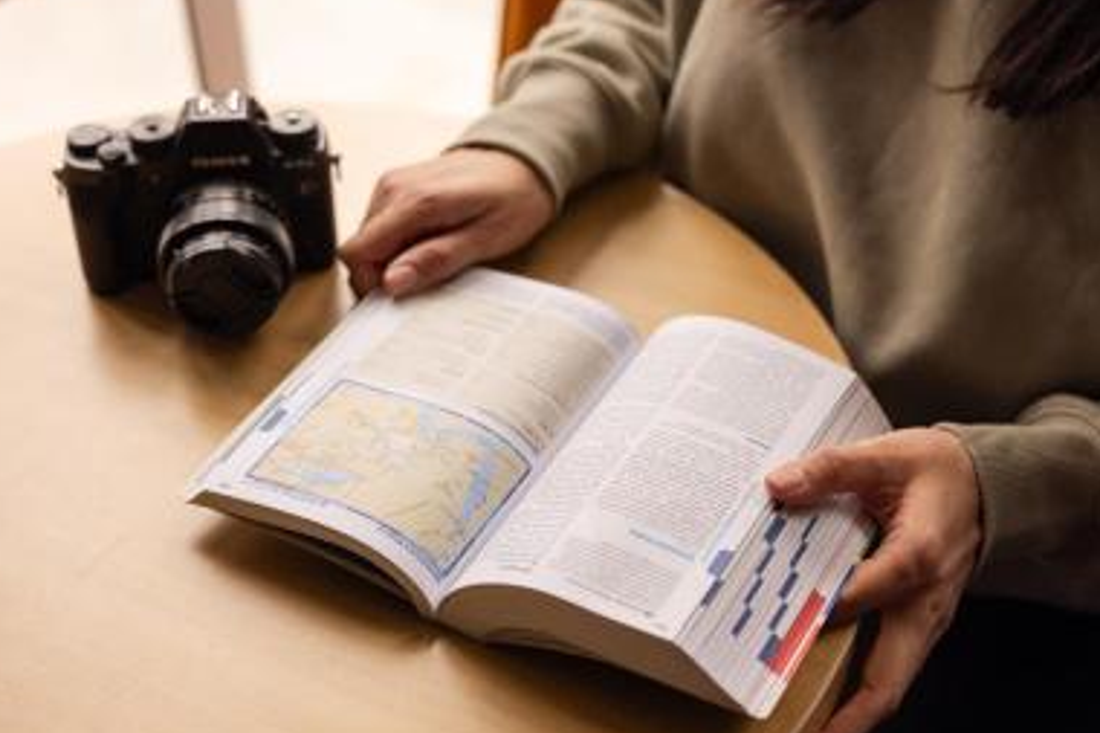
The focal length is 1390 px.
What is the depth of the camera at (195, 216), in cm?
81.3
